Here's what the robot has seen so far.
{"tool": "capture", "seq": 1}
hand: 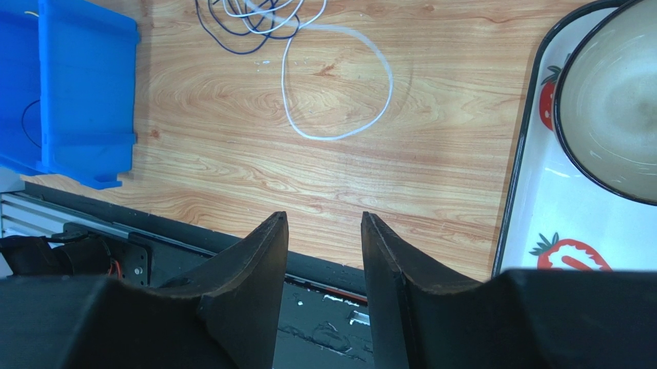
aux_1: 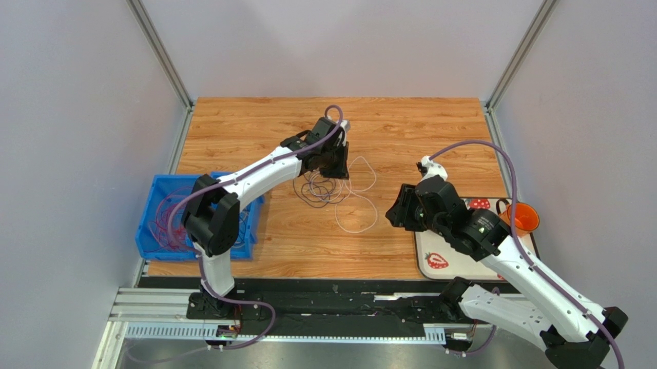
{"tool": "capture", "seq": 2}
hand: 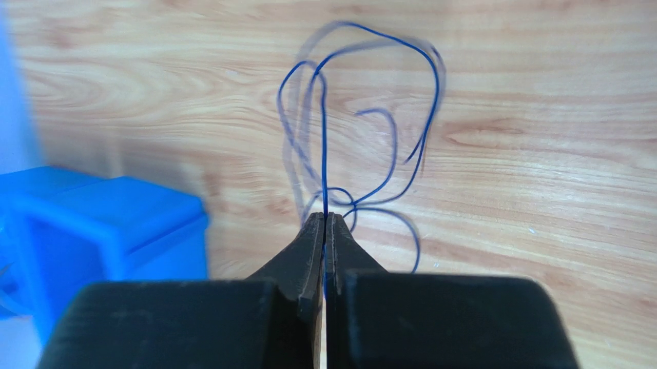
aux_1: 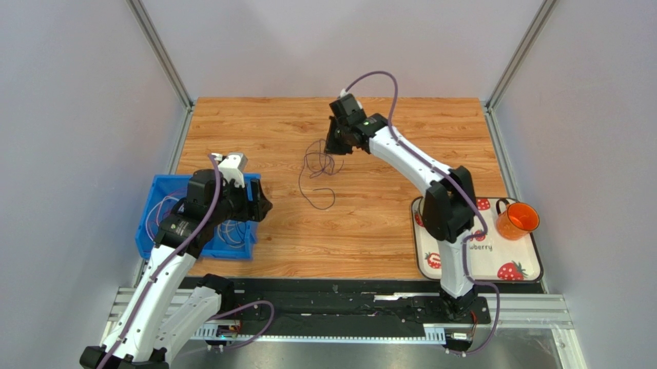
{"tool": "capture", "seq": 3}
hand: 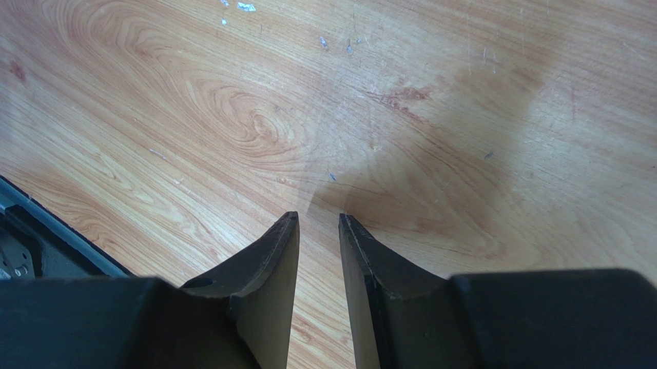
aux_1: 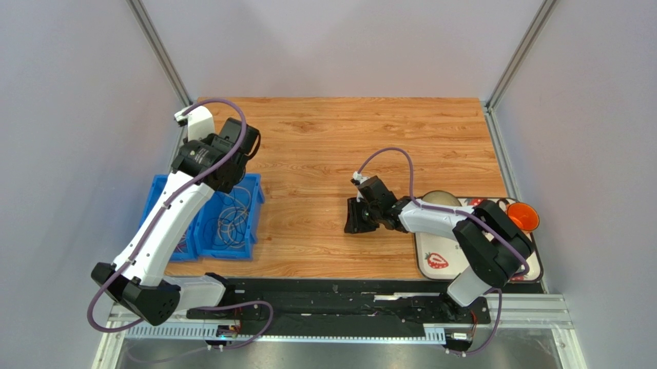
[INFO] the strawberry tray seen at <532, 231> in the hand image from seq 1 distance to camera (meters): 0.280
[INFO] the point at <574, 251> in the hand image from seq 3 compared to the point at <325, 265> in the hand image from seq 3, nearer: point at <574, 251> in the hand image from seq 3
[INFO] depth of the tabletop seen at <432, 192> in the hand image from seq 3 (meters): 0.130
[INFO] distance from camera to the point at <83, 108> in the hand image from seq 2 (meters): 0.408
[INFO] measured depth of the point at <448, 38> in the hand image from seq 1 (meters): 0.294
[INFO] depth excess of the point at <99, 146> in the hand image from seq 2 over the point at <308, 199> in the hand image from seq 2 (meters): 0.113
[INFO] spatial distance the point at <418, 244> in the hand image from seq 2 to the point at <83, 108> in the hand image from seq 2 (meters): 0.425
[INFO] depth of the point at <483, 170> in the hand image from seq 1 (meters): 0.295
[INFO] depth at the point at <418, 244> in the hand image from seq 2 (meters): 0.271
